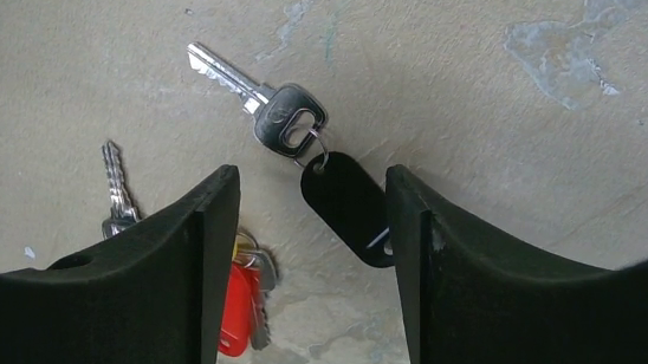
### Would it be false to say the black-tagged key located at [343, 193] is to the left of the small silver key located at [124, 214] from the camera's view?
Yes

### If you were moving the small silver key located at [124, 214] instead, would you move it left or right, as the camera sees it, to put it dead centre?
Right

